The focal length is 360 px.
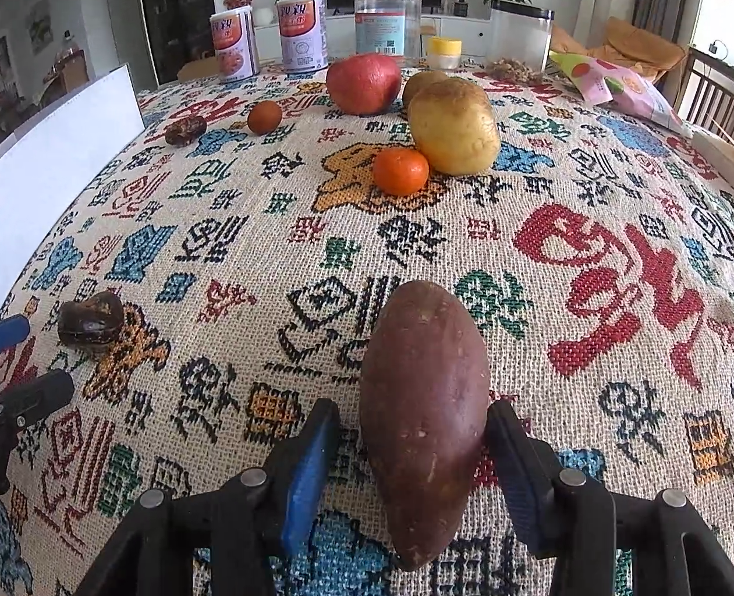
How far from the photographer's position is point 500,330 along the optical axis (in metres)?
0.141

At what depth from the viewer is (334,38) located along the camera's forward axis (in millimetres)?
2202

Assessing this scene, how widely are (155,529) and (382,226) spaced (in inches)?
6.67

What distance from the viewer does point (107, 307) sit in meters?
0.146

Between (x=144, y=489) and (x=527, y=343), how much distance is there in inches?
6.55

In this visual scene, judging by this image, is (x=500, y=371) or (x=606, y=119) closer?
(x=500, y=371)

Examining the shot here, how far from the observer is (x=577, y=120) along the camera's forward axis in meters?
0.301

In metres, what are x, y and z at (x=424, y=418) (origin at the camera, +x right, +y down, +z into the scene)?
(0.014, 0.030, 0.085)

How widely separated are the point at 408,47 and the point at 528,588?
21.17 inches

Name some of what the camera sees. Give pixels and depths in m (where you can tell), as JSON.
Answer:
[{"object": "dark brown fruit", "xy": [91, 321]}, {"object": "tangerine", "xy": [400, 170], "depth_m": 0.192}, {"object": "sweet potato", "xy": [425, 412], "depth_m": 0.086}]

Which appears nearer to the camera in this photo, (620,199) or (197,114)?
(620,199)

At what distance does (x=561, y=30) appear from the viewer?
1.370 m

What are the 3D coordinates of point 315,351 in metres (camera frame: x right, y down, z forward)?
(-0.021, 0.021, 0.142)

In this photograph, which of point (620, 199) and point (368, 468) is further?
point (620, 199)

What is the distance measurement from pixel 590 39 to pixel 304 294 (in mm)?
2802

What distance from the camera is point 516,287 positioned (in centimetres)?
15.6

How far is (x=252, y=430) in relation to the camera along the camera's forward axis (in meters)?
0.121

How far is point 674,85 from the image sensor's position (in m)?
1.278
